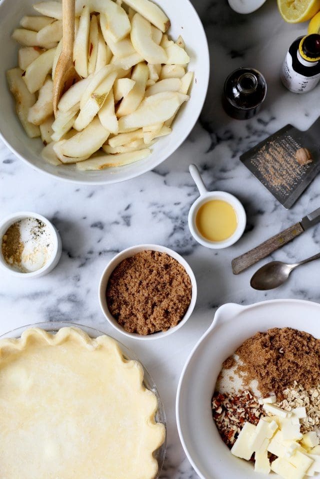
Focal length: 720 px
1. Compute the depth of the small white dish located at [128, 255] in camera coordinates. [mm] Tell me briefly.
About 827 millimeters.
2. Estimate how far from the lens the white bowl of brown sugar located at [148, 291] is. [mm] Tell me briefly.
Maybe 810 millimeters.
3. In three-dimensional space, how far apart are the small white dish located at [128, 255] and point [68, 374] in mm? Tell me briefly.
They're about 153 millimeters apart.
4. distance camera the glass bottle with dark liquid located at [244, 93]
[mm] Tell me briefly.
Estimated at 807 millimeters.
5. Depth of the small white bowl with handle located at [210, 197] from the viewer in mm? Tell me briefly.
Maybe 831 millimeters.
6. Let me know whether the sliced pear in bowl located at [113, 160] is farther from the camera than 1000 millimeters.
No.
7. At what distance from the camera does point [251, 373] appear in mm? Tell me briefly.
820 millimeters from the camera.
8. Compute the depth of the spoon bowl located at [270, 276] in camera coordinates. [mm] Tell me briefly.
836 millimeters.
